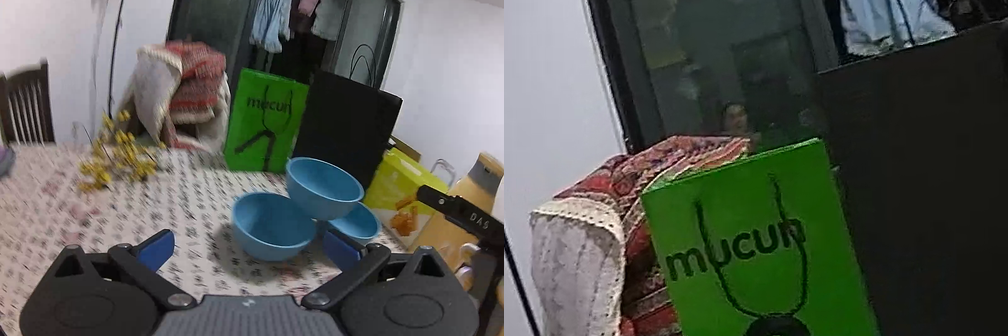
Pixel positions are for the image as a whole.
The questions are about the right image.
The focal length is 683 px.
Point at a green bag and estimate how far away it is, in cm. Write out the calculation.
Location: (762, 276)
Edge pixels: (668, 293), (851, 242)
Size in pixels = sqrt((851 - 668)^2 + (293 - 242)^2) = 190 px
Actual size ≈ 17.4 cm
Depth = focal length * actual size / size in pixels = 683 * 17.4 / 190 = 62.5 cm
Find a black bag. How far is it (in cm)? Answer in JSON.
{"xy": [991, 211], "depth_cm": 54.2}
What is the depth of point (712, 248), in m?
0.603
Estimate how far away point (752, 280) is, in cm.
61.1
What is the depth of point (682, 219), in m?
0.597
